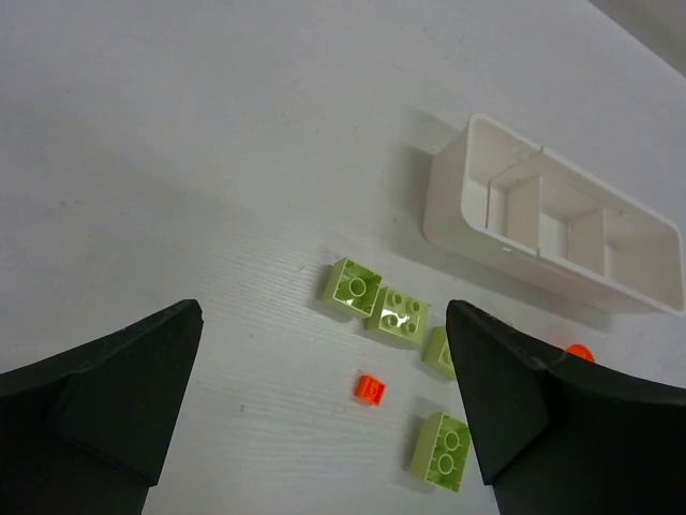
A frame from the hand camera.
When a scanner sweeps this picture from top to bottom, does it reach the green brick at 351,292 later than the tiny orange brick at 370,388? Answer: no
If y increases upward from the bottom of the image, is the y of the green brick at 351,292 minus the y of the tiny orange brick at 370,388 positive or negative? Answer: positive
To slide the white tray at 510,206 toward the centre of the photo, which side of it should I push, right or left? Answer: right
